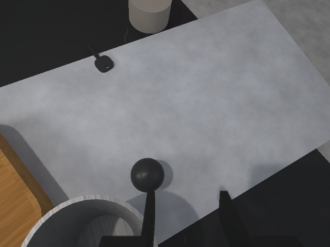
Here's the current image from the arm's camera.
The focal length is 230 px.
Which is at less depth: the ball at (x=147, y=175) or pixel (x=312, y=38)? Tell me briefly.
=> The nearer one is the ball at (x=147, y=175).
I'd like the distance from the camera to pixel (x=15, y=19). Tell me briefly.
=> Roughly 304 millimeters.
What's the 3D distance the ball at (x=147, y=175) to pixel (x=241, y=178)? Tell me briefly.
=> About 116 millimeters.
What's the distance from my viewpoint to the key at (x=102, y=61)? Tell me briefly.
=> Close to 295 millimeters.
Depth of the cylinder at (x=149, y=15) from the viewer? Tell me briefly.
=> The depth is 291 millimeters.
I need to know which is nearer the camera, pixel (x=241, y=178) or pixel (x=278, y=60). Tell me briefly.
=> That's pixel (x=241, y=178).
Find the depth of pixel (x=197, y=112). Tell me briefly.
=> Depth: 291 millimeters.
